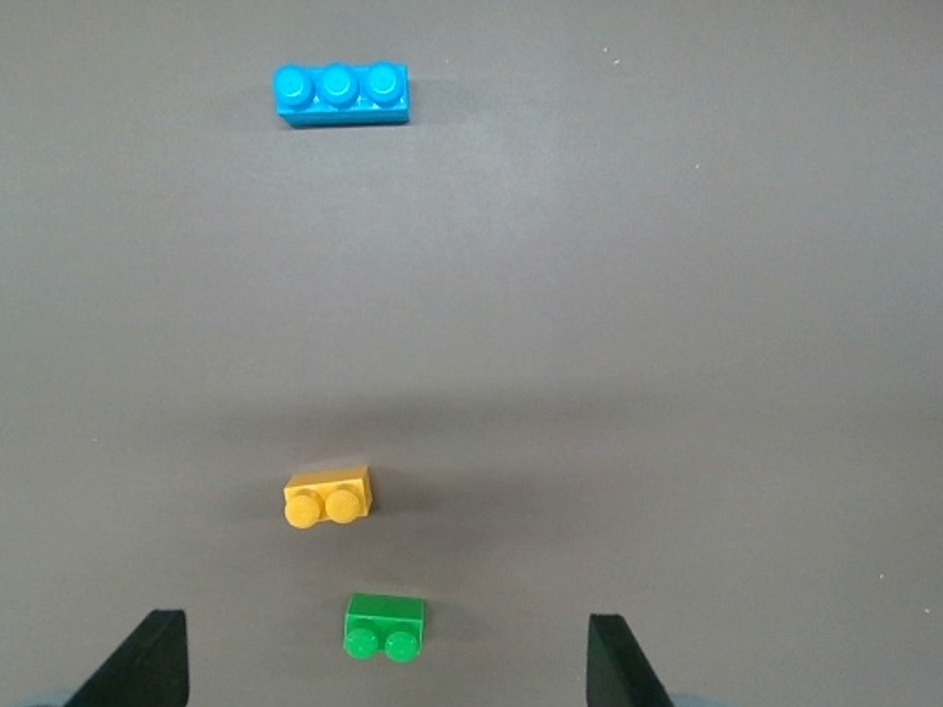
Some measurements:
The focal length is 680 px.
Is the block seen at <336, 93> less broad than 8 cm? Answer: yes
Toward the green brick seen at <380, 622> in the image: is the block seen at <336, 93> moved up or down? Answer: down
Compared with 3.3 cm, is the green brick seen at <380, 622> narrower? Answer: no
